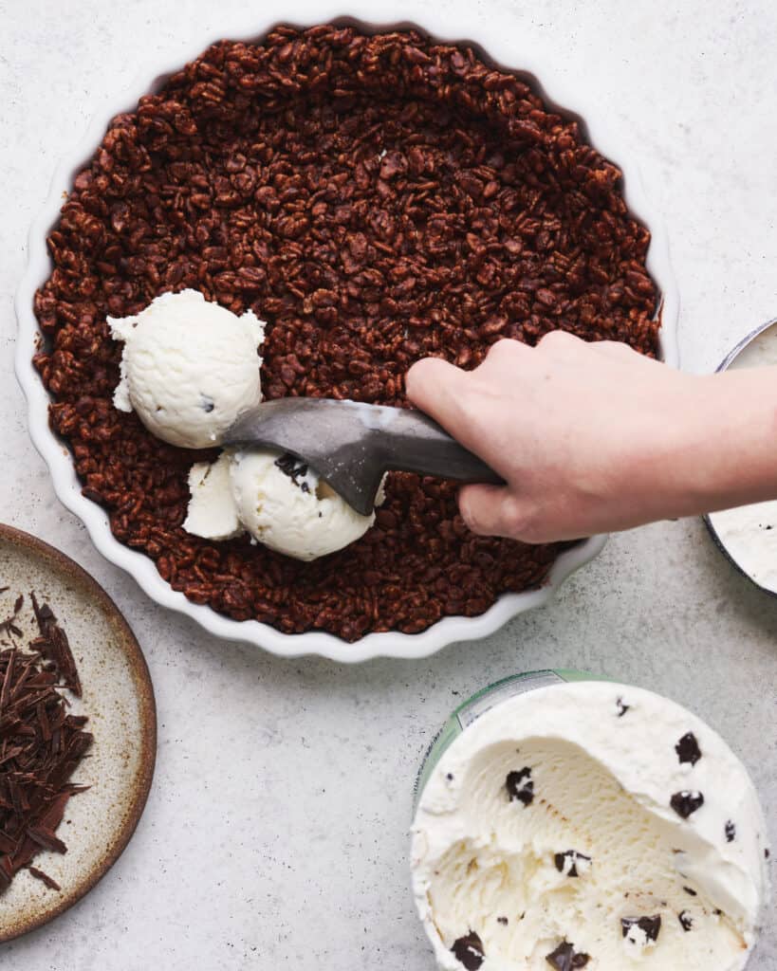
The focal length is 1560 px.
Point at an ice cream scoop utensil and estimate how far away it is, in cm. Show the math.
Location: (358, 443)
Edges: (235, 423), (503, 482)
Size in pixels = √((503 − 235)² + (482 − 423)²) = 274 px
Physical size ≈ 10.3 cm
Distance from the camera = focal length × physical size / size in pixels = 1560 × 10.3 / 274 = 58.6 cm
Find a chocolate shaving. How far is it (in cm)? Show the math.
Location: (55, 646)
Edges: (31, 594), (79, 697)
Size in pixels = √((79 − 31)² + (697 − 594)²) = 114 px
Physical size ≈ 4.8 cm
Distance from the camera = focal length × physical size / size in pixels = 1560 × 4.8 / 114 = 65.7 cm
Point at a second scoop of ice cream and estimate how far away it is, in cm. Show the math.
Location: (271, 503)
Edges: (190, 485), (368, 527)
Size in pixels = √((368 − 190)² + (527 − 485)²) = 183 px
Physical size ≈ 7.1 cm
Distance from the camera = focal length × physical size / size in pixels = 1560 × 7.1 / 183 = 60.5 cm
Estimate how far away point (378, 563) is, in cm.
63.3
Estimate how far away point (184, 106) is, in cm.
60.8
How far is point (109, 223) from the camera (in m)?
0.612
